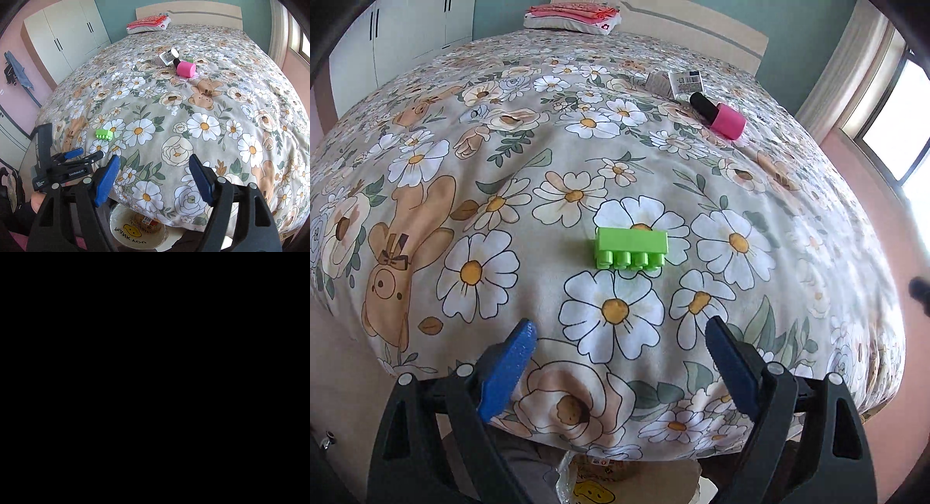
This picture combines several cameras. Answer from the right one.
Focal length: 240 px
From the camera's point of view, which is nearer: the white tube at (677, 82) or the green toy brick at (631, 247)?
the green toy brick
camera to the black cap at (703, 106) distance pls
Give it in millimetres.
363 millimetres
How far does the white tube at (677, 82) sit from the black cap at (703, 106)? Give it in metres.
0.072 metres
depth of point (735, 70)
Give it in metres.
1.207 metres
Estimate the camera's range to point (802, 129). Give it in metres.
0.743 metres
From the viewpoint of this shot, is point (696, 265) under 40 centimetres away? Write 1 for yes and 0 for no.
1
